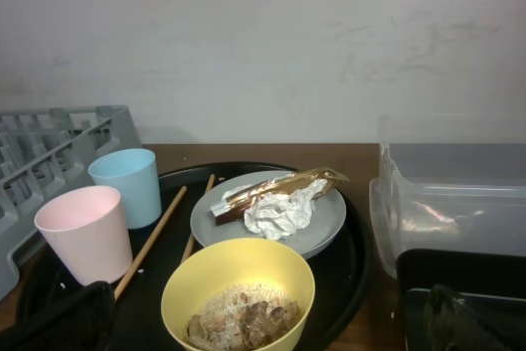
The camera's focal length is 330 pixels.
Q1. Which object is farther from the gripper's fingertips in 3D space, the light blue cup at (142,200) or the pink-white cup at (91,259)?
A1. The light blue cup.

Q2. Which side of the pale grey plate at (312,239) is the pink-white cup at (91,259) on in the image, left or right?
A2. Left.

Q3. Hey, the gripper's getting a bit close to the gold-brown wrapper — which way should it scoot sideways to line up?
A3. Left.

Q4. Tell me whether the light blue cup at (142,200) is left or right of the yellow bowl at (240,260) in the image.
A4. Left.

